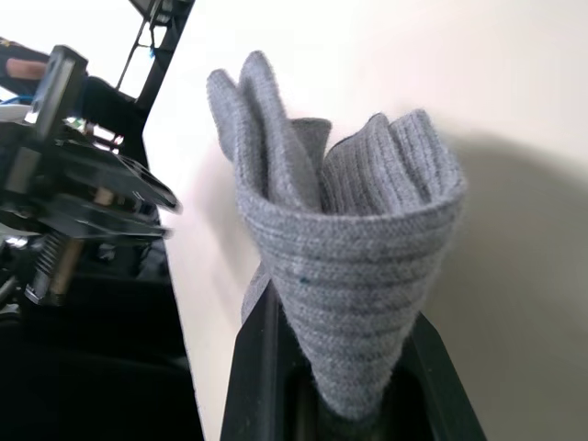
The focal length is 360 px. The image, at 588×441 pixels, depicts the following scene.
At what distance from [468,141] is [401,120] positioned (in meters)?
0.052

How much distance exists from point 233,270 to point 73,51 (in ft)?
0.450

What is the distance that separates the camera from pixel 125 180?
0.453ft

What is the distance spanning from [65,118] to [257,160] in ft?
0.476

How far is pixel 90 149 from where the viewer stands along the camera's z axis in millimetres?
149

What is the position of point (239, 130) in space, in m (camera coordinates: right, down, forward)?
(-0.010, -0.016, 0.065)

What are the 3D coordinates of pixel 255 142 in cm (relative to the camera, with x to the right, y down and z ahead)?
(-0.6, -1.4, 6.3)

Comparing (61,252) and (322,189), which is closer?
(322,189)

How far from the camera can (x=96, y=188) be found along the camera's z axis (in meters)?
0.143

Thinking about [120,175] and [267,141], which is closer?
[267,141]

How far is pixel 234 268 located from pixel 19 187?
0.115m

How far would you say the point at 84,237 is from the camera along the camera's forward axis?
13.9cm

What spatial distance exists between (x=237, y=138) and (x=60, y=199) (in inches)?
4.50

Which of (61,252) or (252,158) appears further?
(61,252)

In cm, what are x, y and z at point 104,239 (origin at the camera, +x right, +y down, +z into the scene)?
(-7.1, 0.7, 13.5)

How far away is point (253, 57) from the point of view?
7.6 centimetres

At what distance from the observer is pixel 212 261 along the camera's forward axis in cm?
24.6

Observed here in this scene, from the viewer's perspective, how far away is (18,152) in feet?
0.477

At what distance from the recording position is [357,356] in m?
0.054

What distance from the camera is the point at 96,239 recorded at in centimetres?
13.6

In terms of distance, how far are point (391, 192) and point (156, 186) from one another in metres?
0.107
